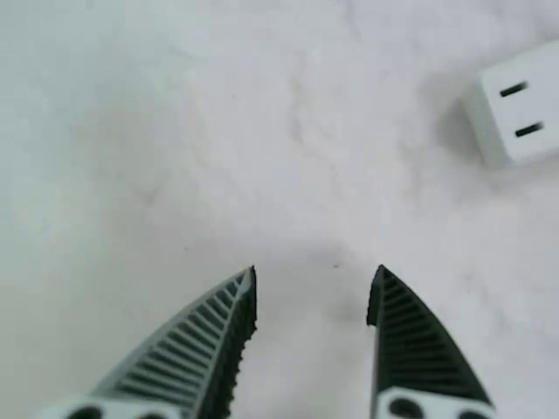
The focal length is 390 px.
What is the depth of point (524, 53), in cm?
11.5
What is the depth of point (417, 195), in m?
0.135
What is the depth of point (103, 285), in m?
0.172
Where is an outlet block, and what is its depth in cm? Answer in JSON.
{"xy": [520, 113], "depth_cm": 11.5}
